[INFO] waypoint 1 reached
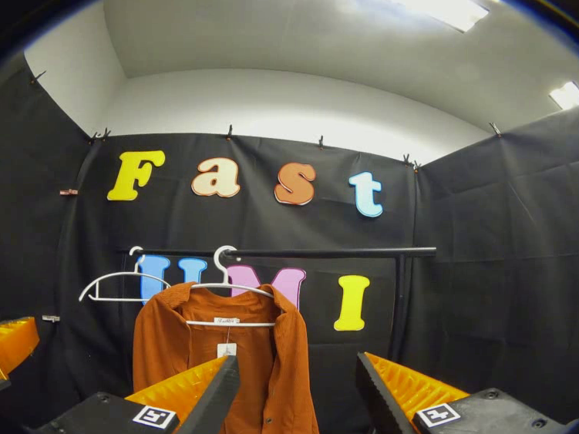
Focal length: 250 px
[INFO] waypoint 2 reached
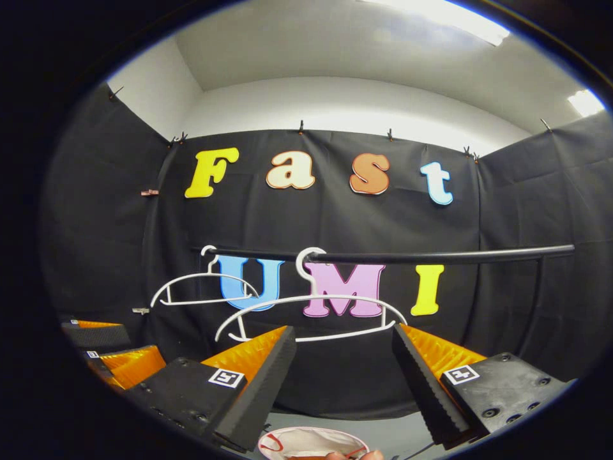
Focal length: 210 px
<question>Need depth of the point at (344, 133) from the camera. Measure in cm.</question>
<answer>around 95.4 centimeters</answer>
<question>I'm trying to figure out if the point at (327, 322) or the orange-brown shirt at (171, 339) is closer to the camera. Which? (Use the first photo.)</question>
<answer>the orange-brown shirt at (171, 339)</answer>
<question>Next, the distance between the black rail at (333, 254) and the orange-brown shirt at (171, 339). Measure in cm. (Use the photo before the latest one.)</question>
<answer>around 37.5 centimeters</answer>
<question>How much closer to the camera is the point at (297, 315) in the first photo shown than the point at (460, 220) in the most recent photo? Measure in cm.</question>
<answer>32.8 centimeters</answer>
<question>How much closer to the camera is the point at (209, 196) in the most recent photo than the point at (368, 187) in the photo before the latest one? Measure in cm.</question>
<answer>36.8 centimeters</answer>
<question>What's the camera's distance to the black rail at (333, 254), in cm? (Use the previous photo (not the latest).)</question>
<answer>around 40.5 centimeters</answer>
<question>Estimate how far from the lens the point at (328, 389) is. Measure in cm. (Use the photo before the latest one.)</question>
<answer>around 85.3 centimeters</answer>
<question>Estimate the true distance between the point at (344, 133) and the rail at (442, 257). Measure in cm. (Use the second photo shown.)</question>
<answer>around 97.3 centimeters</answer>
